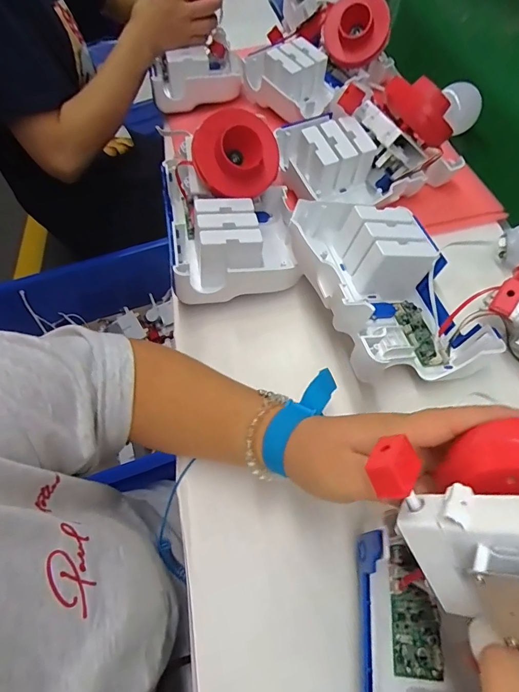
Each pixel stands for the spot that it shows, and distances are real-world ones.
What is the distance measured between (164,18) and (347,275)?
1.573 ft

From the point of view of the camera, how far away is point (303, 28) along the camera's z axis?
633 mm

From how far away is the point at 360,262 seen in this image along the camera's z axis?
1.192 feet

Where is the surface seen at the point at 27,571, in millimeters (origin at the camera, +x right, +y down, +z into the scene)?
(-124, 121, 213)

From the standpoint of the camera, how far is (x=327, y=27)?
0.558m

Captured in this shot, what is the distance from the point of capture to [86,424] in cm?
28.4

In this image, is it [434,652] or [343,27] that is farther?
[343,27]

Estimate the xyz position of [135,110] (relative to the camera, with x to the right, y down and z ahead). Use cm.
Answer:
(-31.0, -58.8, 99.3)

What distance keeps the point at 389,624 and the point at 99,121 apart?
2.050 feet

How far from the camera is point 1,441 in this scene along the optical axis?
228 millimetres

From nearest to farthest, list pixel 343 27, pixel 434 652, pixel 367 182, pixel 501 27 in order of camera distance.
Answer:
pixel 434 652, pixel 367 182, pixel 343 27, pixel 501 27

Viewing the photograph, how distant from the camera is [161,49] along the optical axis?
1.897 feet

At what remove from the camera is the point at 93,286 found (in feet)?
2.488

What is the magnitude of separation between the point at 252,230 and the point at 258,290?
0.193 ft

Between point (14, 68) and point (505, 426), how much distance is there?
0.700 meters

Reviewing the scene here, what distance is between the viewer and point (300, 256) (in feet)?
1.246

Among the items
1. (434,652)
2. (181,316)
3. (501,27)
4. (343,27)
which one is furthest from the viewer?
(501,27)

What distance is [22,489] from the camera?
0.233m

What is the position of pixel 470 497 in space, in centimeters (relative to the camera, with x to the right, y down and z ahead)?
(9.4, 6.8, 17.8)

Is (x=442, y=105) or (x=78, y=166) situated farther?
(x=78, y=166)

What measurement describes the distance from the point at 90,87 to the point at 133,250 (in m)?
0.262

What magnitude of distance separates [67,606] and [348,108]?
20.36 inches

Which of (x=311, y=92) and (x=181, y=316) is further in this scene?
(x=311, y=92)
